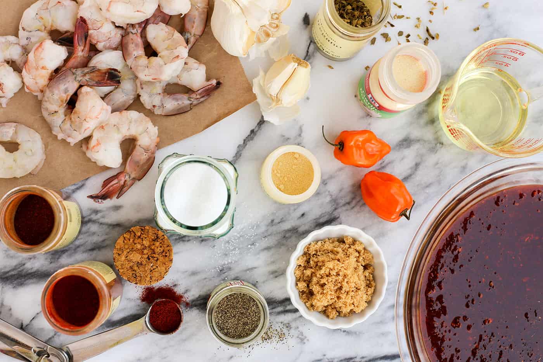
Input: From this photo, how wide is the white ramekin at x=377, y=277?
Output: 77 mm
Input: How wide should I open the fingers to get around the orange habanero pepper at x=359, y=148?
Output: 28 mm
Input: What is the longest measurement of the orange habanero pepper at x=359, y=148?
Output: 49 mm
Input: width of the raw shrimp at x=113, y=154?
Output: 49 mm
Input: Would the glass jar of red spice at x=80, y=298 make it through a 99 mm-wide passage?
Output: yes
